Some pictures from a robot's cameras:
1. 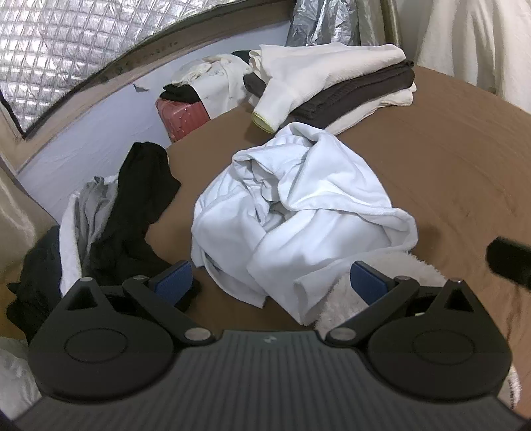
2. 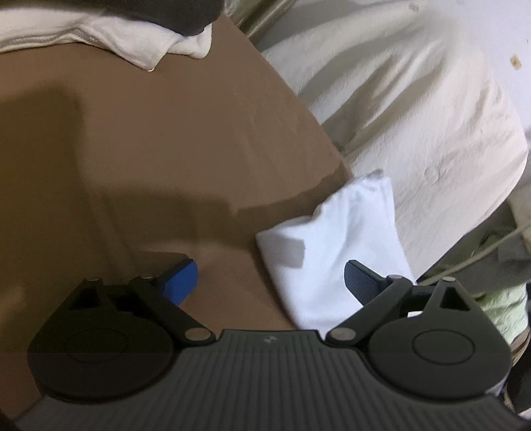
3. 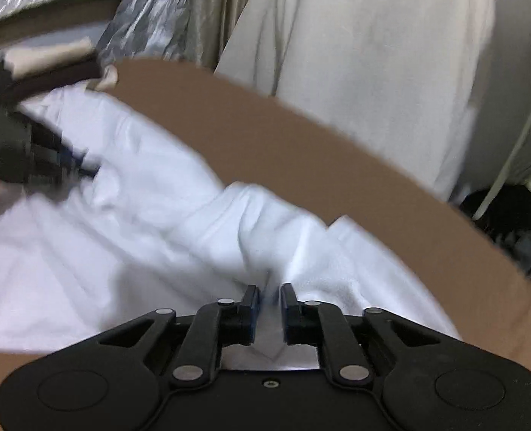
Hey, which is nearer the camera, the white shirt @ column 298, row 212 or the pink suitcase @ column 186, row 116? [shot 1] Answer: The white shirt.
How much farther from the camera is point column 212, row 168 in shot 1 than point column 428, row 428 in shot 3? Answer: 45.2 centimetres.
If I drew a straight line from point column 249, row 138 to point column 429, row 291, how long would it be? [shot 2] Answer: Approx. 21.5 centimetres.
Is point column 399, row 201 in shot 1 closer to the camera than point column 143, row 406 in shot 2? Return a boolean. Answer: False
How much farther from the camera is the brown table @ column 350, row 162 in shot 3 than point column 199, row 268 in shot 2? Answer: 27.5 centimetres.
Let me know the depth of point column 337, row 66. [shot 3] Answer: Approx. 58.5 centimetres.
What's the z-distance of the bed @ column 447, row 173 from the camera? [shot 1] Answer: Approx. 33.0 centimetres.
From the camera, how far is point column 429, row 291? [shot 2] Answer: Approx. 8.1 centimetres.
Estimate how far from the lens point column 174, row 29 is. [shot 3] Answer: Approx. 93.2 centimetres.
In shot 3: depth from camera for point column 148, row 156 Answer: Approx. 31.7 centimetres.
